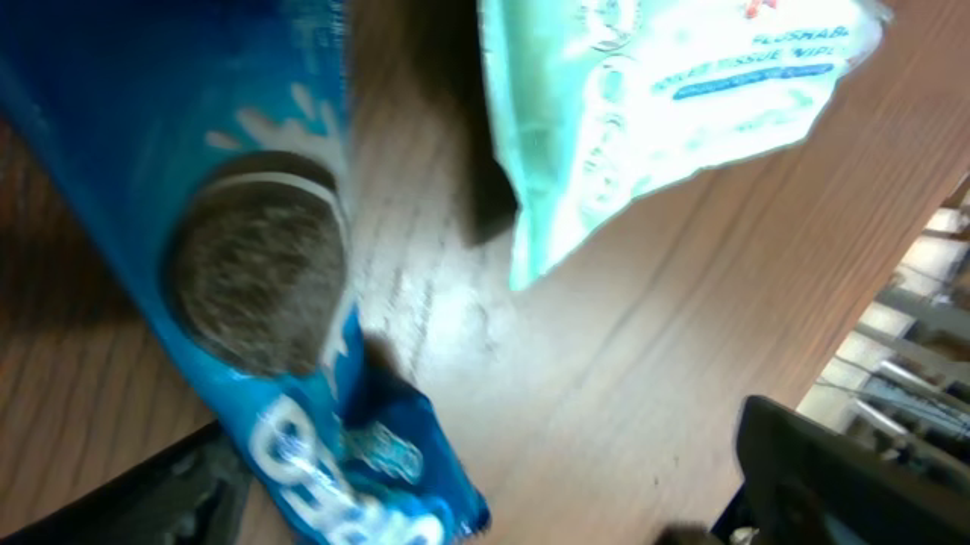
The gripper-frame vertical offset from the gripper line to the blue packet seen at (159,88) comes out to 6.6cm up.
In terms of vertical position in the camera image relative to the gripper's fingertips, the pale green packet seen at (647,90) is further up.
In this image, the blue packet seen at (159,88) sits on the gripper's left.
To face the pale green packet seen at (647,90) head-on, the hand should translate 4.0cm to the right and 6.2cm up.
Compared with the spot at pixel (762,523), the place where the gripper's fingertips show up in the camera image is higher.
